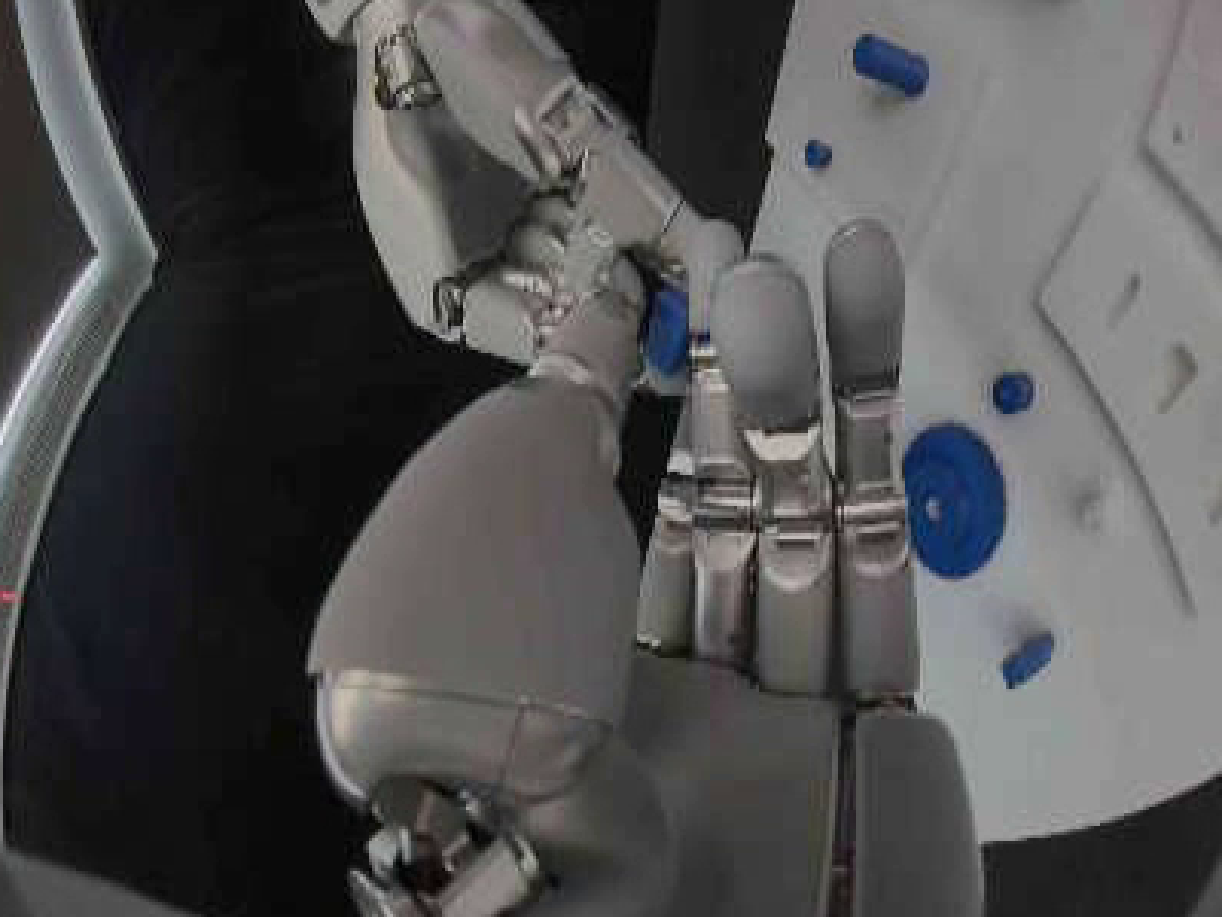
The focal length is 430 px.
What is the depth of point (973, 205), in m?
0.135
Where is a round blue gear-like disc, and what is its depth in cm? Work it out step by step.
Pixel: (952, 501)
Edges: (955, 424), (955, 577)
Span in the image = 577 - 424 = 153 px
Physical span ≈ 5.7 cm
Distance from the camera = focal length × physical span / span in the image = 430 × 5.7 / 153 = 16.0 cm
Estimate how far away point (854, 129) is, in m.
0.190
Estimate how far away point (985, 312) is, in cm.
14.0
